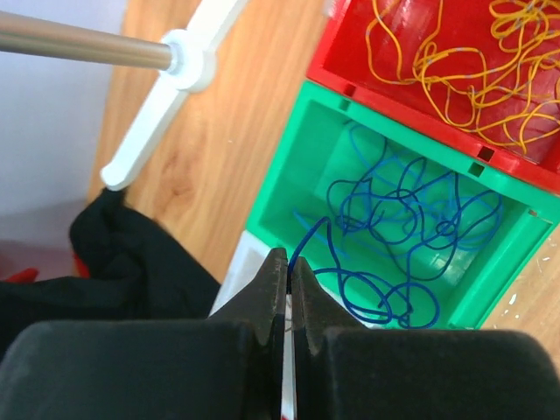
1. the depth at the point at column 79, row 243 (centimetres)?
around 46.2 centimetres
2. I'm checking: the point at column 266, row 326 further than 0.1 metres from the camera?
no
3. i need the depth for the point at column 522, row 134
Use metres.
around 0.234 metres
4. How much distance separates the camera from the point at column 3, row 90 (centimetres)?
around 39.4 centimetres
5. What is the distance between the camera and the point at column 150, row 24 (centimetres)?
around 42.8 centimetres
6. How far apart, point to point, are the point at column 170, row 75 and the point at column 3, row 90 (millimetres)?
around 176 millimetres
